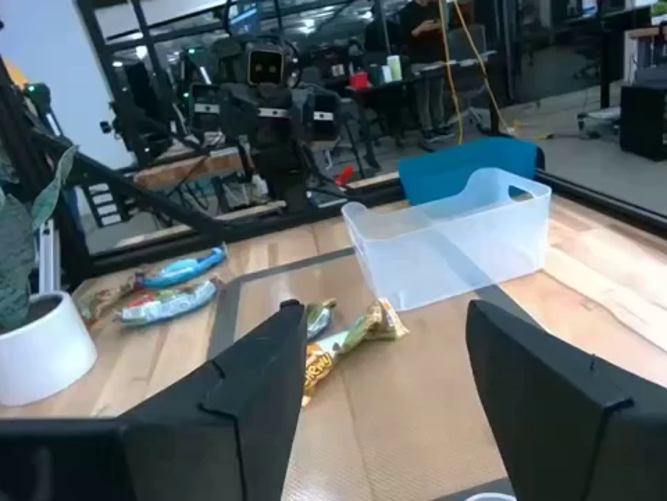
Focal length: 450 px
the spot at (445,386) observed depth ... 33.5 cm
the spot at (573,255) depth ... 46.7 cm
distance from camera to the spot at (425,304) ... 44.8 cm
